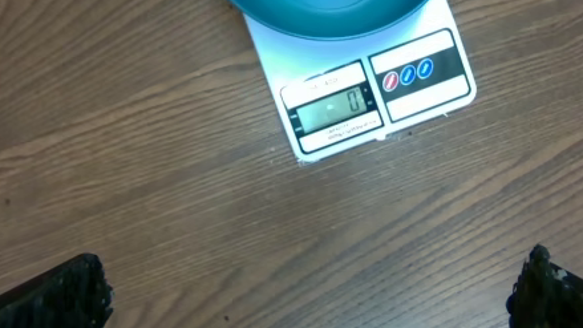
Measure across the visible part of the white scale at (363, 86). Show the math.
Actual span ≈ 15.1 cm
Opposite edges: (273, 92), (457, 31)
Apparent span = √((457 - 273)² + (92 - 31)²) = 194 px
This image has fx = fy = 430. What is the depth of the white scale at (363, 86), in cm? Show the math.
Distance = focal length × actual span / apparent span = 430 × 15.1 / 194 = 33.5 cm
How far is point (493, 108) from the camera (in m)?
0.35
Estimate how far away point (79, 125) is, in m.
0.36
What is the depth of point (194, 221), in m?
0.35
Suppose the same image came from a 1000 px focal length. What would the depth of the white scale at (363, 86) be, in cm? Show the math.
Distance = focal length × actual span / apparent span = 1000 × 15.1 / 194 = 77.8 cm
